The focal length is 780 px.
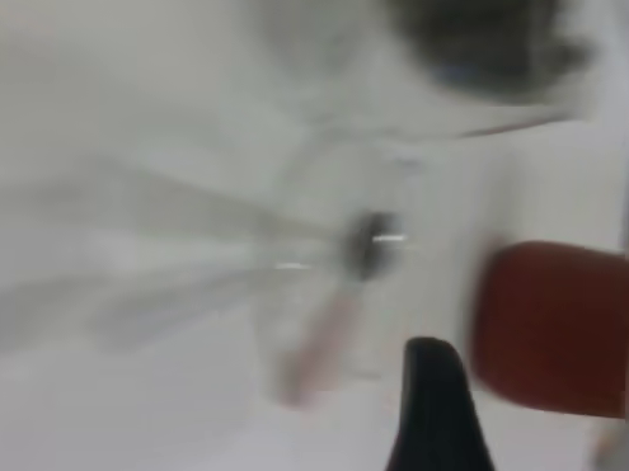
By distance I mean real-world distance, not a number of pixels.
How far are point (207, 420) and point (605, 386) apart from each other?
238 mm

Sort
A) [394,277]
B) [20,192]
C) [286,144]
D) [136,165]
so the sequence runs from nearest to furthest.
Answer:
[20,192]
[136,165]
[286,144]
[394,277]

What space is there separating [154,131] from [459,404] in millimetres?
112

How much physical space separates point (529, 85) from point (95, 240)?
4.45 inches

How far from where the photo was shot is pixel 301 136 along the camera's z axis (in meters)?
0.245

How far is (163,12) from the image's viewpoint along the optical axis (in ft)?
0.599

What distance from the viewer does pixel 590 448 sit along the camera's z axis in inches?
31.99

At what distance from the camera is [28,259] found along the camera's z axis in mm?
161

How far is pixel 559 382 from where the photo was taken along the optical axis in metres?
0.400

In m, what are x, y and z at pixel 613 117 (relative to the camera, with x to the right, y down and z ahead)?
(0.260, -0.103, 0.683)

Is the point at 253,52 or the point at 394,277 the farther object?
the point at 394,277

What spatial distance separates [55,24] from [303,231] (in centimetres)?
11.7

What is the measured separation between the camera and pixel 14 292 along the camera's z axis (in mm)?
159

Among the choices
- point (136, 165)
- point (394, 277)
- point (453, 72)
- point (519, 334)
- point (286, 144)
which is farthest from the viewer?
point (519, 334)

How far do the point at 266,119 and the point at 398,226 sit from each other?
4.33 inches

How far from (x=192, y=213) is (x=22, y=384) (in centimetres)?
6.1

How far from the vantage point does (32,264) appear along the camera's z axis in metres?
0.162

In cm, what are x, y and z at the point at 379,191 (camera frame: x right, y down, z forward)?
(2.5, -1.7, 29.9)

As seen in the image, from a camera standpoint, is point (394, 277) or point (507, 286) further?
point (507, 286)

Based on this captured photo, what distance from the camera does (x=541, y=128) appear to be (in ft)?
1.594

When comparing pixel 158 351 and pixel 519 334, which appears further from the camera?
pixel 519 334

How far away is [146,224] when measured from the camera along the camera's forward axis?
0.623ft

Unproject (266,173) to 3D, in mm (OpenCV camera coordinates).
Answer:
(-14, -19, 231)
